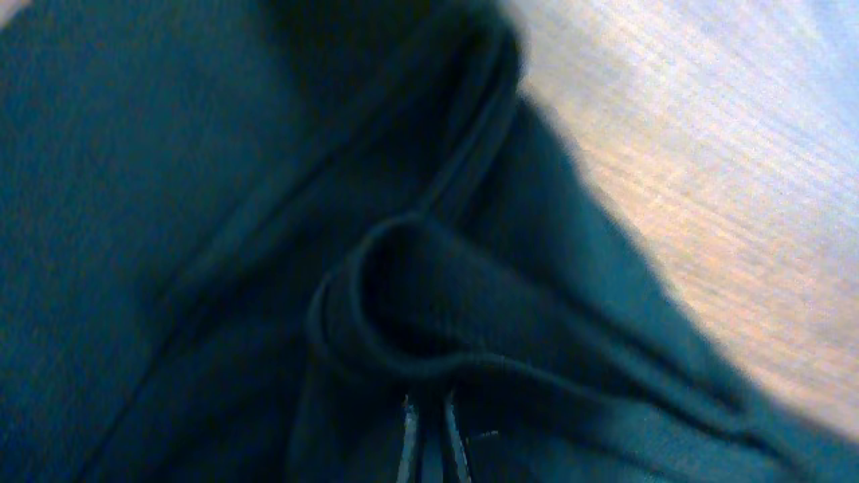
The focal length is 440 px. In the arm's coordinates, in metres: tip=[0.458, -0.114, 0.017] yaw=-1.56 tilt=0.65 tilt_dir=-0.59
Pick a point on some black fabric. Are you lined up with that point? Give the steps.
Black fabric: pixel (314, 248)
Spot straight below the gripper: (388, 369)
Error right in the picture: about -0.021 m
Error up in the picture: about 0.033 m
Picture right, in the arm's axes = (cos(yaw), sin(yaw)) = (cos(-1.56), sin(-1.56)) = (0.011, -1.000)
Picture up, in the arm's axes = (-sin(yaw), cos(yaw)) = (1.000, 0.011)
Move = error right * picture right + error up * picture up = -0.021 * (0.011, -1.000) + 0.033 * (1.000, 0.011) = (0.033, 0.021) m
Goal = tip + move = (0.458, -0.114) + (0.033, 0.021) = (0.491, -0.093) m
Length of the move = sqrt(0.033^2 + 0.021^2) = 0.039 m
Lined up (within 0.02 m)? 0.039 >= 0.02, so no
